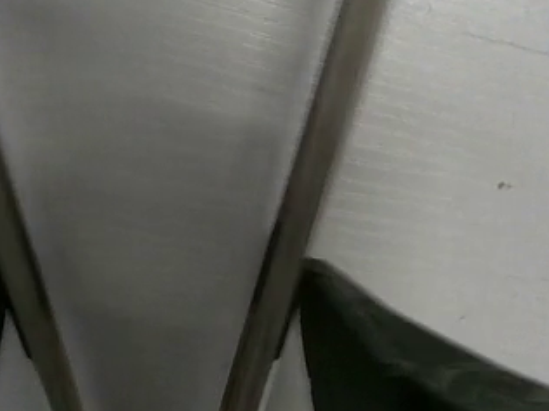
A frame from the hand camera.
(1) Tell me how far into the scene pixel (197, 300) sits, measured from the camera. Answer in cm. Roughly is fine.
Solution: Roughly 16 cm from the viewpoint.
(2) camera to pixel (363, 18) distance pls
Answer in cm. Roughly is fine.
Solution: 14 cm or so.
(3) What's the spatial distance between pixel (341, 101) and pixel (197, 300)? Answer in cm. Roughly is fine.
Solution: The distance is about 5 cm.
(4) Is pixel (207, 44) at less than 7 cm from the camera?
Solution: No
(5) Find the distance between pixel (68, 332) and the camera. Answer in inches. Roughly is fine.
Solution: Its depth is about 6 in.
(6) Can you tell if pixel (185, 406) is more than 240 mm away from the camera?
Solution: No
